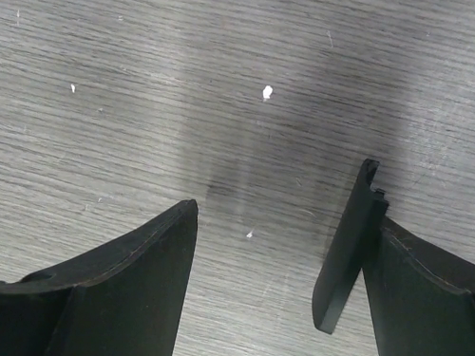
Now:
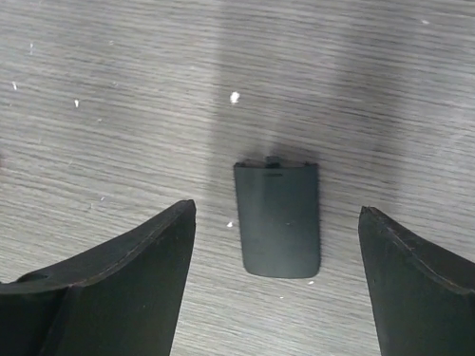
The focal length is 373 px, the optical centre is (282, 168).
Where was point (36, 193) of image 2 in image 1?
[18, 190]
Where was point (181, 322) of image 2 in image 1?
[183, 336]
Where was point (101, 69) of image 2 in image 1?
[105, 50]
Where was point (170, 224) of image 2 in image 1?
on the gripper
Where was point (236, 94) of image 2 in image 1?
[269, 88]
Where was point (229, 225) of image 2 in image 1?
[249, 235]
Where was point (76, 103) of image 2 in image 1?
[72, 87]
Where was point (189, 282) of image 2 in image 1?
[195, 294]
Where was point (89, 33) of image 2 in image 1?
[93, 5]
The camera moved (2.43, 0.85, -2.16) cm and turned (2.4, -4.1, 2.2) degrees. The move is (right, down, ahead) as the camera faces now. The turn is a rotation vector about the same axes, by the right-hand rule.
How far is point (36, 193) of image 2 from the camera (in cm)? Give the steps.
In image 1: (18, 190)
Lens distortion: small
Without the rotation = (18, 190) rotated by (-2.4, 4.1, -2.2) degrees = (57, 214)
Shift in x = 57 - 36 = 21 px
Pixels from centre = 57 - 282 = -225 px
Depth = (focal length * move right - pixels from centre * move ahead) / shift = (373 * 2.43 - (-225) * (-2.16)) / 21 = (906.39 - 486) / 21 = 420.39 / 21 = 20.0 cm
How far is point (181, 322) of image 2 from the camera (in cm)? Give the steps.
In image 1: (183, 336)
Lens distortion: small
Without the rotation = (183, 336) rotated by (-2.4, 4.1, -2.2) degrees = (216, 356)
Shift in x = 216 - 181 = 35 px
Pixels from centre = 216 - 282 = -66 px
Depth = (focal length * move right - pixels from centre * move ahead) / shift = (373 * 2.43 - (-66) * (-2.16)) / 35 = (906.39 - 142.56) / 35 = 763.83 / 35 = 21.8 cm
